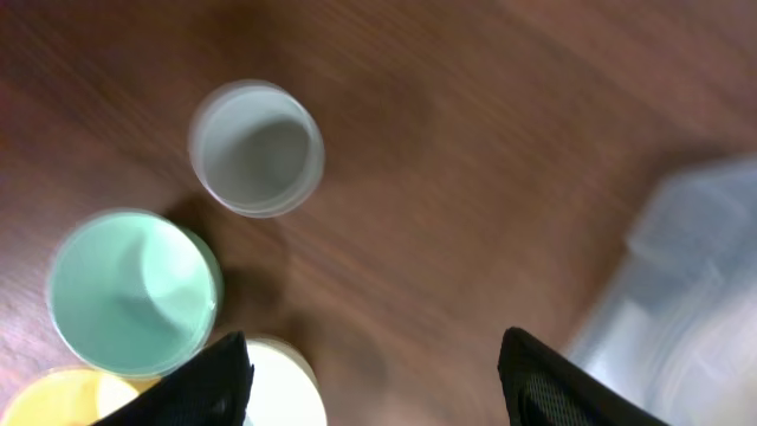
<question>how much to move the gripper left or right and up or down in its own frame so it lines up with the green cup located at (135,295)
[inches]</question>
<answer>Go 8.1 inches to the left and 5.1 inches down.</answer>
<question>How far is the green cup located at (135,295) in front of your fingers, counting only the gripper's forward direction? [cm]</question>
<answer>Estimated 18.6 centimeters.</answer>
